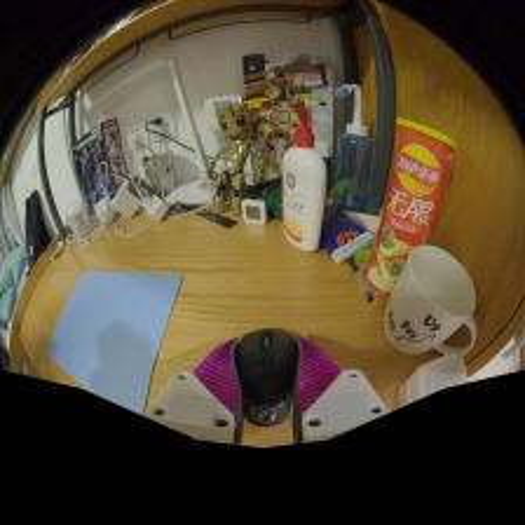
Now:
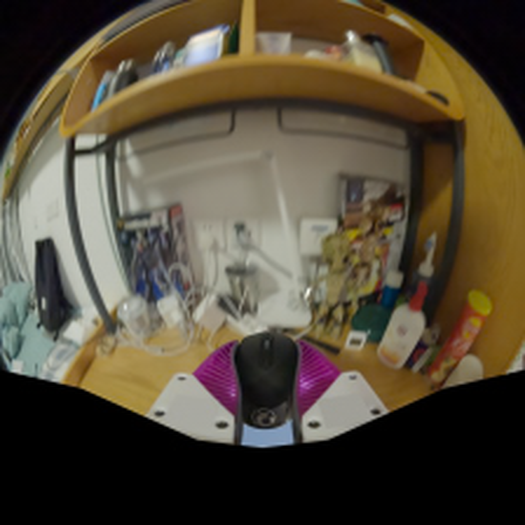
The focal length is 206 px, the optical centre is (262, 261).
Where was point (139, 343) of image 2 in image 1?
[78, 238]
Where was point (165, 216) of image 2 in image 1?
[99, 130]
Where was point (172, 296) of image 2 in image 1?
[107, 195]
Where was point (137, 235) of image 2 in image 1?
[83, 152]
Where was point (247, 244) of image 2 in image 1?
[162, 135]
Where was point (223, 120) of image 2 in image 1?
[146, 51]
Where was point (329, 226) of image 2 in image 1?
[231, 100]
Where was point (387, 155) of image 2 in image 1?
[309, 40]
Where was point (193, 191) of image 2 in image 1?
[124, 105]
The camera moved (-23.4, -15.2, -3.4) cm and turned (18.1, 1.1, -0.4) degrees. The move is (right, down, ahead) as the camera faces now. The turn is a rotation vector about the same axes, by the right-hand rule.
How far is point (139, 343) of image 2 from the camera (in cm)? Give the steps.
Same point in image 1: (78, 238)
Lens distortion: too large to triangulate
Depth ~ 43.3 cm
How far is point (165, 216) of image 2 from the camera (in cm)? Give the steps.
Same point in image 1: (99, 130)
Lens distortion: too large to triangulate
Depth ~ 45.3 cm
